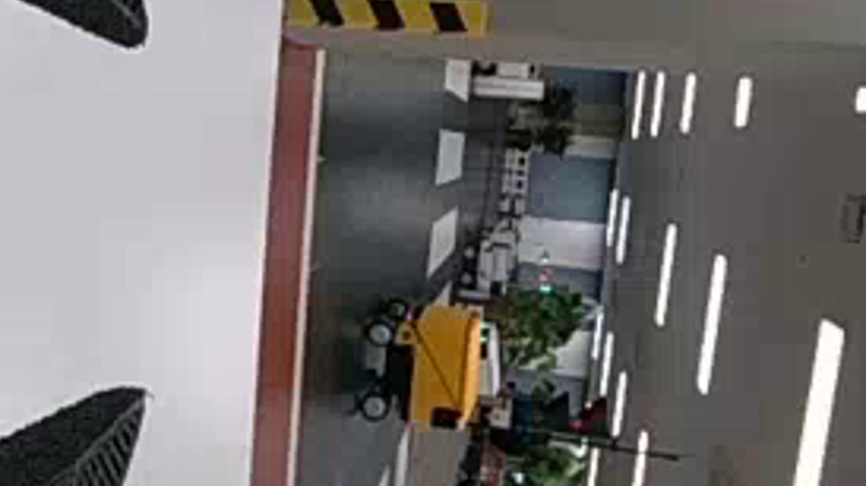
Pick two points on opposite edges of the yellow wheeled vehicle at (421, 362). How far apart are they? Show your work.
Physical span ≈ 72.4 cm
Opposite edges: (416, 419), (426, 306)
Apparent span = √((426 − 416)² + (419 − 306)²) = 113 px
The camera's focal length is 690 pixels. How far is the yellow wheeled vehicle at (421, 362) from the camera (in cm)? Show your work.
Depth = focal length × physical span / apparent span = 690 × 72.4 / 113 = 442.1 cm
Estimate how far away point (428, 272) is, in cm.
688.0
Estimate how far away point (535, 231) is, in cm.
1333.8
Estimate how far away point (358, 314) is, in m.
4.407
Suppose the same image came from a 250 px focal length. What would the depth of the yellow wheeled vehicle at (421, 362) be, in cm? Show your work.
Depth = focal length × physical span / apparent span = 250 × 72.4 / 113 = 160.2 cm
